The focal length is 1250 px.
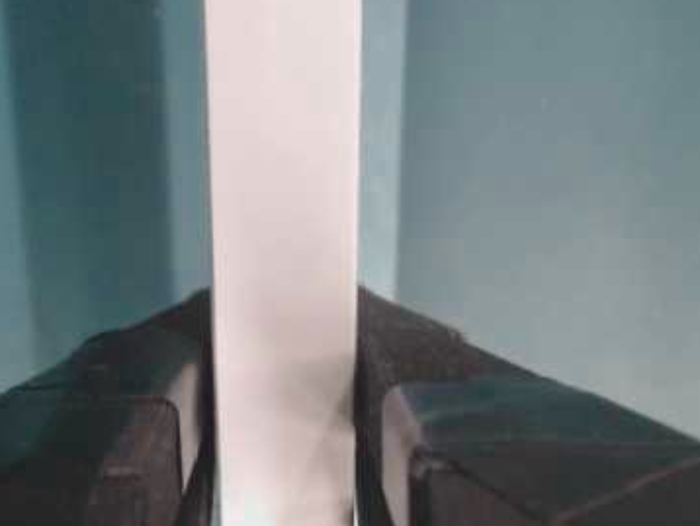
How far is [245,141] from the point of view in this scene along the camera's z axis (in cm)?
12.3

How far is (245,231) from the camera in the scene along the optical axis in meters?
0.127

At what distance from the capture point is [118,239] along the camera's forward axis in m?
0.264

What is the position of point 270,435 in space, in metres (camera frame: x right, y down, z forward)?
(-0.009, 0.019, 0.135)

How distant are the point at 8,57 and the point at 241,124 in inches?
5.61

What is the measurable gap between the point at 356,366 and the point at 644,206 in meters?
0.151

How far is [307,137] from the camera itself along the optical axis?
0.124m

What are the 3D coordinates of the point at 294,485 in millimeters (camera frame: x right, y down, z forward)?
(-6, 25, 137)

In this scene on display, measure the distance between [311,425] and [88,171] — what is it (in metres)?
0.138

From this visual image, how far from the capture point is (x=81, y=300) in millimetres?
267

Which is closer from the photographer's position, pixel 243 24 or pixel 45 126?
pixel 243 24

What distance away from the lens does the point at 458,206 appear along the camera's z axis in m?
0.267

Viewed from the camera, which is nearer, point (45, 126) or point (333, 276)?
point (333, 276)

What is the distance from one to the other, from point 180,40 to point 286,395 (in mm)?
134

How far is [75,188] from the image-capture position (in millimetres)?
259

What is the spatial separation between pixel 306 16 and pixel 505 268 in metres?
0.159

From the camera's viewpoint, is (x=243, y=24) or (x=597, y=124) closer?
(x=243, y=24)

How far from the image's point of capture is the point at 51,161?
25.7cm

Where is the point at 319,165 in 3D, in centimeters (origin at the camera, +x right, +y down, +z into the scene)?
(-0.3, -1.0, 12.5)

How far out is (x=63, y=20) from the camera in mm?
248
